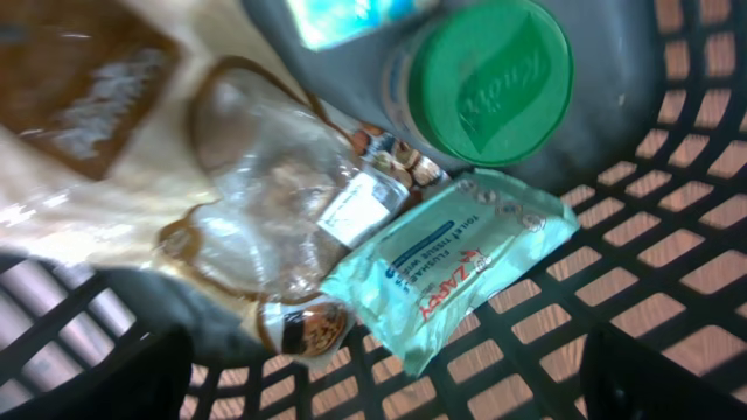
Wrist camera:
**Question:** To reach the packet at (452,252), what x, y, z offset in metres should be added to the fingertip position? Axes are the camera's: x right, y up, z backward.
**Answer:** (0.040, 0.013, -0.099)

